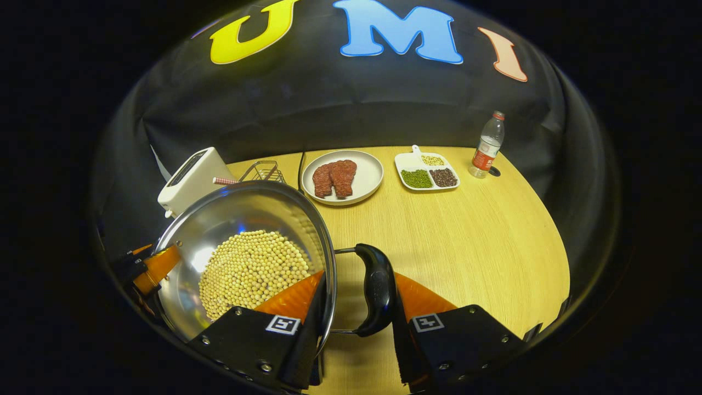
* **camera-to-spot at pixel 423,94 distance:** 39 cm
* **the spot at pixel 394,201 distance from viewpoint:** 40 cm
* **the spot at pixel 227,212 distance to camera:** 21 cm
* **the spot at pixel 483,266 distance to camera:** 25 cm
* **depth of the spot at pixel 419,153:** 50 cm
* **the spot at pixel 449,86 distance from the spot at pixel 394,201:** 43 cm
